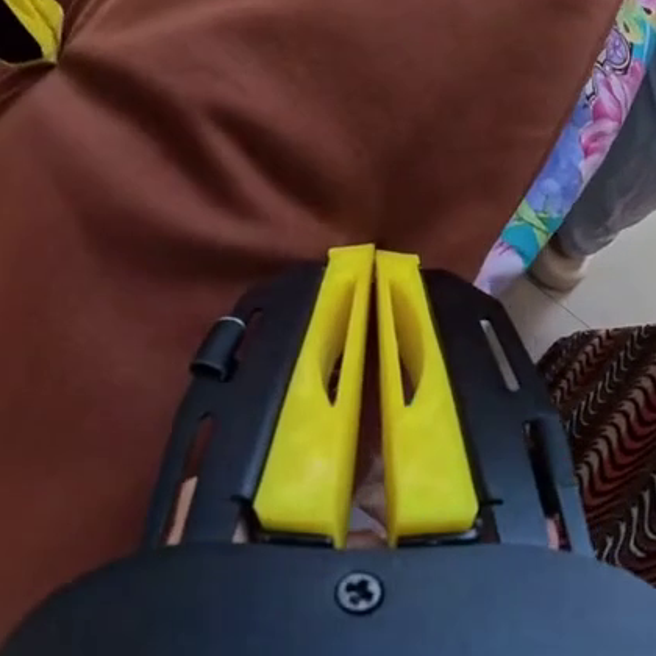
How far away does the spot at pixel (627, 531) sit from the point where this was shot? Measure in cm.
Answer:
26.5 centimetres
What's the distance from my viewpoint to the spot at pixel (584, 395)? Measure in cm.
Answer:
45.7 centimetres
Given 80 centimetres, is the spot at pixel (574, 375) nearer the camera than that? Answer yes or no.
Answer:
yes
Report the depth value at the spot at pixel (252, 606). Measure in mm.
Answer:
52 millimetres
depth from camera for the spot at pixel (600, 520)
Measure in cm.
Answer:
30.1 centimetres
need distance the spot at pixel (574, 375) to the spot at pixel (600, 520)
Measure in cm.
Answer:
25.6 centimetres
